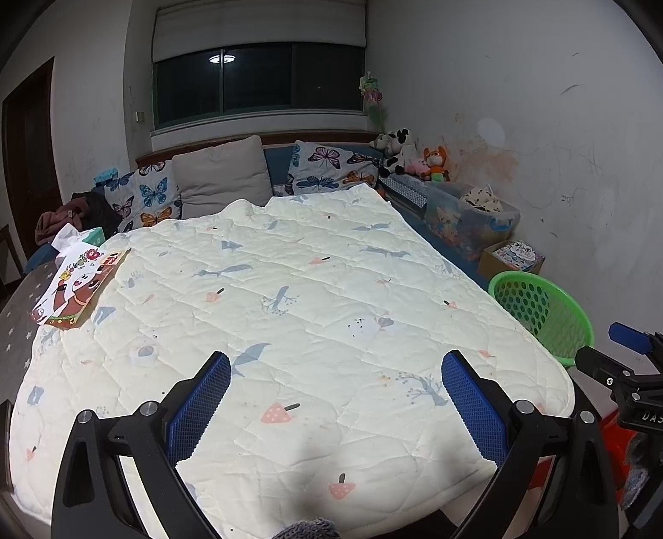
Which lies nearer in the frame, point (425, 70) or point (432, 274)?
point (432, 274)

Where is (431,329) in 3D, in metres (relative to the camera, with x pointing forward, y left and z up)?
(0.308, -0.126, -0.075)

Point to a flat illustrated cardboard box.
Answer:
[77,288]

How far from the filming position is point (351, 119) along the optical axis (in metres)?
2.248

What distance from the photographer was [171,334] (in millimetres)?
288

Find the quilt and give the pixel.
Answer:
(318, 288)

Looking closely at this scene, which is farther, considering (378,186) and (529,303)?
(378,186)

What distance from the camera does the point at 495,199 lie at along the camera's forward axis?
99.4 centimetres

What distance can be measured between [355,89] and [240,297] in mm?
2655

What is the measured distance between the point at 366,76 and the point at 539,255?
166.1 centimetres

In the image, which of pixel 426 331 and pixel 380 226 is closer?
pixel 426 331

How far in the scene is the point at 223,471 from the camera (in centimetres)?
15.8

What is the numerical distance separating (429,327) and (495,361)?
10.0 centimetres

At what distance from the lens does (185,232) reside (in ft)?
1.758

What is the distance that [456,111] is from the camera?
1.210m

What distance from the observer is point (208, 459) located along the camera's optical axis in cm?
16.5

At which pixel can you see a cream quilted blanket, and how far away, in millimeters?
(301, 314), 329 millimeters

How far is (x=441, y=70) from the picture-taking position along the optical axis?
118.9cm

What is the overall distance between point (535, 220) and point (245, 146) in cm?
164.0

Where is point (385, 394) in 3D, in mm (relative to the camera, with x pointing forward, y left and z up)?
(233, -53, -122)
